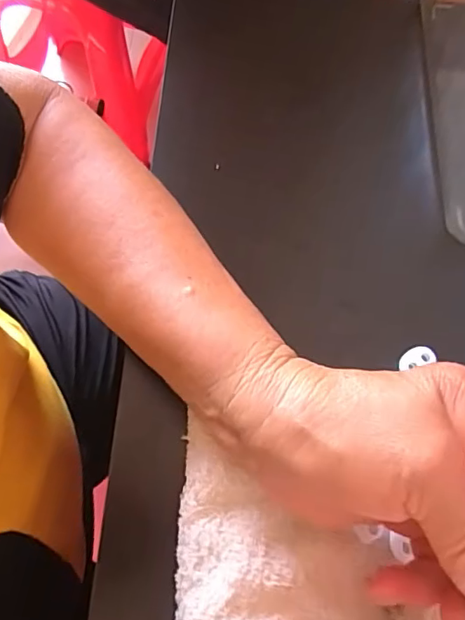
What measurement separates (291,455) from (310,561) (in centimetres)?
7.4

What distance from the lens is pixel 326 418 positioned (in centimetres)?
19.7

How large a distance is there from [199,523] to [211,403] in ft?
0.21

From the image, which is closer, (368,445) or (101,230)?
(368,445)

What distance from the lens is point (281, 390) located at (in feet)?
0.68

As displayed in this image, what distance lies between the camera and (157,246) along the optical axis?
0.24m

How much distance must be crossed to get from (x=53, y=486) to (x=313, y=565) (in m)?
0.17

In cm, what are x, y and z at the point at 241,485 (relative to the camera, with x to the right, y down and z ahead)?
(0.4, 8.1, 25.4)

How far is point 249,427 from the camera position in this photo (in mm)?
211

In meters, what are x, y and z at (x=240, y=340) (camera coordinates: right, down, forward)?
(0.003, 0.012, 0.222)

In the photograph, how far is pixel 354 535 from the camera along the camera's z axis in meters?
0.25

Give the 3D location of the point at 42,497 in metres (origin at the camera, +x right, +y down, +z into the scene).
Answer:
(-0.114, 0.110, 0.315)

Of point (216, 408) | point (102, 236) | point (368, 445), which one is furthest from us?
point (102, 236)

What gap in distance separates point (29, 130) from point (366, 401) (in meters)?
0.21

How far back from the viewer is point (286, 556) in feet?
0.81

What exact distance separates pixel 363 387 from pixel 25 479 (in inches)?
8.07

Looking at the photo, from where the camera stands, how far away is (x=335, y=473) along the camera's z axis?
192mm

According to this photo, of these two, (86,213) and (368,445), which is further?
(86,213)

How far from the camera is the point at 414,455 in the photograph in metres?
0.18

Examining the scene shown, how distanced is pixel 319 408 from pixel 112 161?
166 mm

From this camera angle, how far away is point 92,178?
0.26 meters

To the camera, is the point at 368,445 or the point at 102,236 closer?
the point at 368,445

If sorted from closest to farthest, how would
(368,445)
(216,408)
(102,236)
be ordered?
1. (368,445)
2. (216,408)
3. (102,236)
